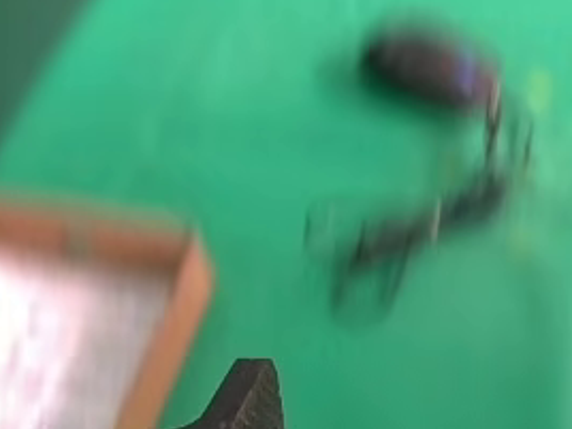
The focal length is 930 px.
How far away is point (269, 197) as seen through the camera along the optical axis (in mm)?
621

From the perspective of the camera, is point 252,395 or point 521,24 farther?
point 521,24

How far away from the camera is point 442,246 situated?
57.0cm

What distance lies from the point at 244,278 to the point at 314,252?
4.5cm

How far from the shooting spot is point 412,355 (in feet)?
1.729

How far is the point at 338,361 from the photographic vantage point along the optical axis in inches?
21.04

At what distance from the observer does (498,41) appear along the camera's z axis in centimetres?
67.5

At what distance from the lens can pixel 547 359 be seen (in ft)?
1.665

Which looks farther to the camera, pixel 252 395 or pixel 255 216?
pixel 255 216

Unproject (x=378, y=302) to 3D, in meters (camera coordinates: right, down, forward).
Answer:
(0.055, 0.051, 0.554)

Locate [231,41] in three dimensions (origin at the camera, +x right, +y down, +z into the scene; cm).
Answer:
(-3.4, -12.3, 72.1)

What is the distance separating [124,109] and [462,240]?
0.849ft

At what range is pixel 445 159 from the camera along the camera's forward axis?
0.614m

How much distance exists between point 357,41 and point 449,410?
30.7 cm

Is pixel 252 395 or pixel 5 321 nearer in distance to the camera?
pixel 252 395

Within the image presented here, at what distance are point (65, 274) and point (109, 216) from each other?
1.93 inches

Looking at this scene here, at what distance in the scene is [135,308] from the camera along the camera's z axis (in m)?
0.582

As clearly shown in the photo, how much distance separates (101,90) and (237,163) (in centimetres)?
12.5

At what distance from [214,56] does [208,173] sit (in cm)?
11.1

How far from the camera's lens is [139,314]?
57.9cm

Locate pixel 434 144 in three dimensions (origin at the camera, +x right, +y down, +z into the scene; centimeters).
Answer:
(9.9, -4.7, 62.5)
